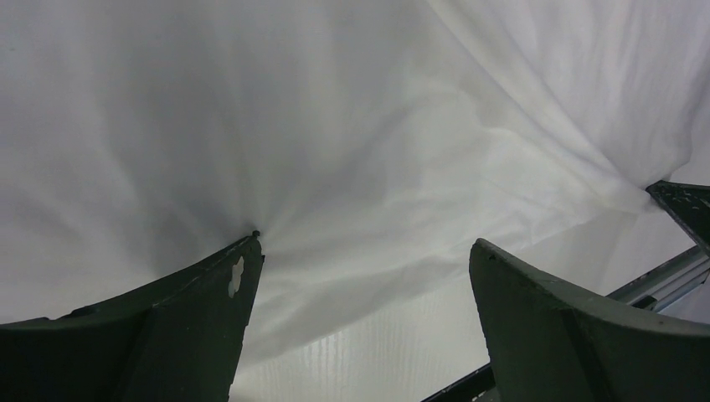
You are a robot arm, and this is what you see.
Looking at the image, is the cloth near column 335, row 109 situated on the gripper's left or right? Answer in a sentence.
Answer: For alignment with the cloth near column 335, row 109, the direction of travel is left.
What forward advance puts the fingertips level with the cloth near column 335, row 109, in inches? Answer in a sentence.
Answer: Along the tool axis, the cloth near column 335, row 109 sits beyond the tool tip by 1.6 in.
